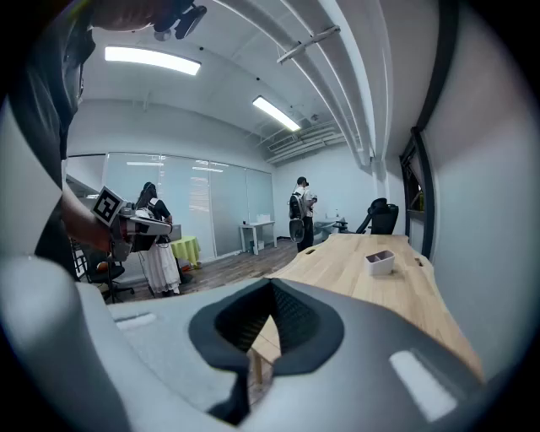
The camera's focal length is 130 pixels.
* **nearest pick (the surface at (237, 193), the surface at (384, 188)):** the surface at (384, 188)
* **camera depth of the surface at (324, 285):** 45 centimeters
* **the surface at (258, 199) depth:** 379 centimeters
* **dist the surface at (384, 188) to the surface at (237, 193):** 341 centimeters
* **the surface at (231, 276) depth from viewpoint:** 206 centimeters
* **distance the surface at (273, 256) to the surface at (231, 276):** 109 centimeters
